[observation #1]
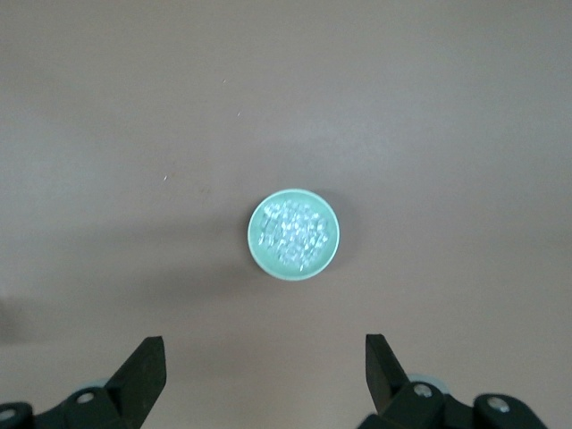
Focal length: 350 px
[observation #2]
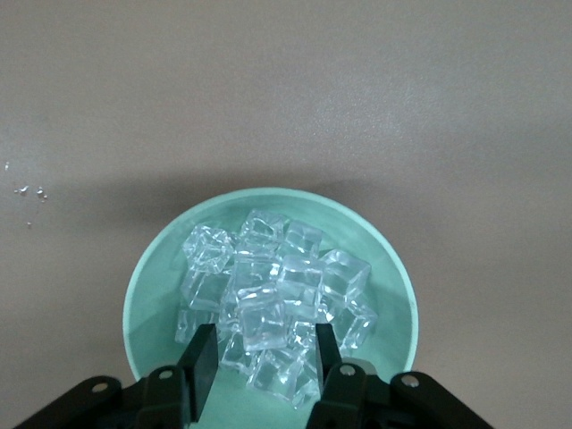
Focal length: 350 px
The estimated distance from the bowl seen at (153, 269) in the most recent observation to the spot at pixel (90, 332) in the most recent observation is 9 cm.
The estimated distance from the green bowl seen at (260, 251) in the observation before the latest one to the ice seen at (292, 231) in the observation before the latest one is 6 cm.
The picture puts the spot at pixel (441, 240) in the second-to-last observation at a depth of 56 cm.
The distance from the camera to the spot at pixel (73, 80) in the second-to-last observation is 54 cm.
